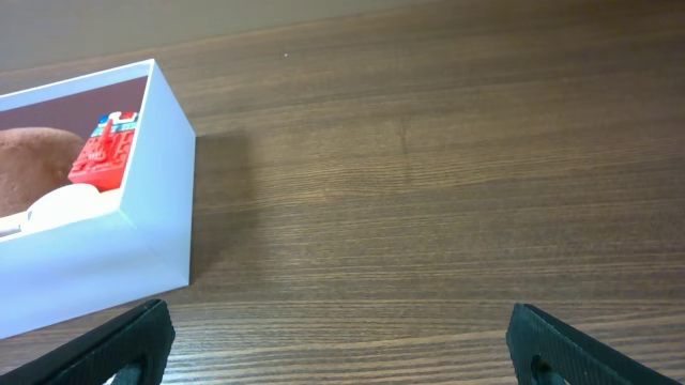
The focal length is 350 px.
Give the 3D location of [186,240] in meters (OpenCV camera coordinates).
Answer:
(-0.121, 0.039, 0.275)

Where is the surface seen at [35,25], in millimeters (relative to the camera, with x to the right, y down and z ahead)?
(-479, -262, 544)

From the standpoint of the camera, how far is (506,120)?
337 millimetres

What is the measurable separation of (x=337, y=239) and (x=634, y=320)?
7.55 inches

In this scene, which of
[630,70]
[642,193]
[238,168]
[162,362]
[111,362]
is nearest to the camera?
[111,362]

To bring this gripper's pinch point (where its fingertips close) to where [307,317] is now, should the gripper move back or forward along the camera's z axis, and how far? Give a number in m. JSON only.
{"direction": "forward", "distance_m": 0.136}

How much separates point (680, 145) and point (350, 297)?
0.303m

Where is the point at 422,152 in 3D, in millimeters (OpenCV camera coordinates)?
(77, -36, 322)

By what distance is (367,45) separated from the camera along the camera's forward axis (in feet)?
1.557

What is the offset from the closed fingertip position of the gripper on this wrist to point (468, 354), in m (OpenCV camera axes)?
(0.076, 0.061, 0.108)

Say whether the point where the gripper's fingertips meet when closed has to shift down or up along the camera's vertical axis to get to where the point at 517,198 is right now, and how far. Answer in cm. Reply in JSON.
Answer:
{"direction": "up", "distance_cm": 2.9}

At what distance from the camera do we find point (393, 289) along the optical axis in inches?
9.28

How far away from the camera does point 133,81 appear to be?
0.329 m

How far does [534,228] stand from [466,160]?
0.271ft

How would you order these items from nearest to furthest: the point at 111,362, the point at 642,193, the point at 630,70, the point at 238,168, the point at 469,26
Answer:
the point at 111,362 → the point at 642,193 → the point at 238,168 → the point at 630,70 → the point at 469,26

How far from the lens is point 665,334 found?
197mm

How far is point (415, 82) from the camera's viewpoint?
400 millimetres

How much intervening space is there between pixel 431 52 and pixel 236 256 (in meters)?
0.345

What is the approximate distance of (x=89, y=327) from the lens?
0.246 metres

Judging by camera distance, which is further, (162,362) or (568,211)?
(568,211)

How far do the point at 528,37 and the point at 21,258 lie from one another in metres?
0.537

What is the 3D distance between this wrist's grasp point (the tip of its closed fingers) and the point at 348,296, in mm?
146

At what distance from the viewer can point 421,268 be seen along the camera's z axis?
244mm

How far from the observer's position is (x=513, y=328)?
0.094 m

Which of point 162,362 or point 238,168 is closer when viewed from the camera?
point 162,362
